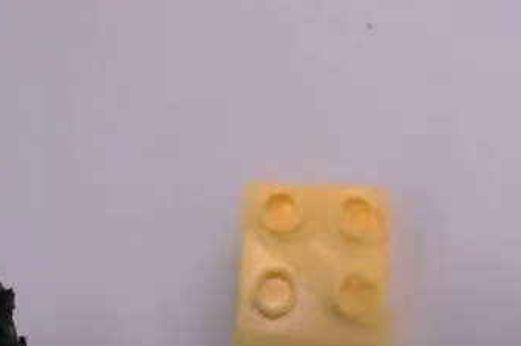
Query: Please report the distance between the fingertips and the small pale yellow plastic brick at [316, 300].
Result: 0.028 m
